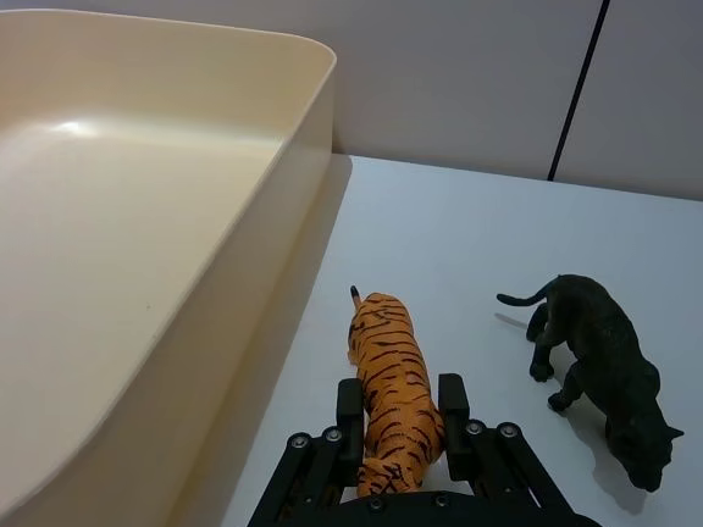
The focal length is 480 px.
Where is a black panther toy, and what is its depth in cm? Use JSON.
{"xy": [601, 369], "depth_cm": 17.7}
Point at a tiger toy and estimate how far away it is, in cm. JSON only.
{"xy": [388, 366], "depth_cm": 16.9}
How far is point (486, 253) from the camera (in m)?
0.30
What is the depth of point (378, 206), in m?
0.33
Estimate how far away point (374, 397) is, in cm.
16.4
